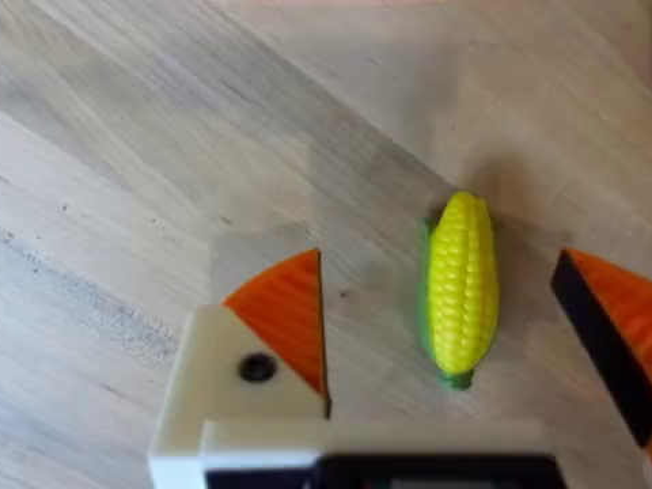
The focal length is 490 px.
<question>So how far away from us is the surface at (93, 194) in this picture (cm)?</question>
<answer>22.8 cm</answer>
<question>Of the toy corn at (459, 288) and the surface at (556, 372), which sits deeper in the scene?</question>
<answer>the surface at (556, 372)</answer>
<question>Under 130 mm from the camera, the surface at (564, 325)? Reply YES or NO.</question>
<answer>NO</answer>
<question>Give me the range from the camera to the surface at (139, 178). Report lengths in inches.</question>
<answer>9.0 in</answer>
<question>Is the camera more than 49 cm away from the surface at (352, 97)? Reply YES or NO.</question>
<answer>NO</answer>
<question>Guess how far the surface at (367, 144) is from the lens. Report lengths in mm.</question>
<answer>237 mm</answer>
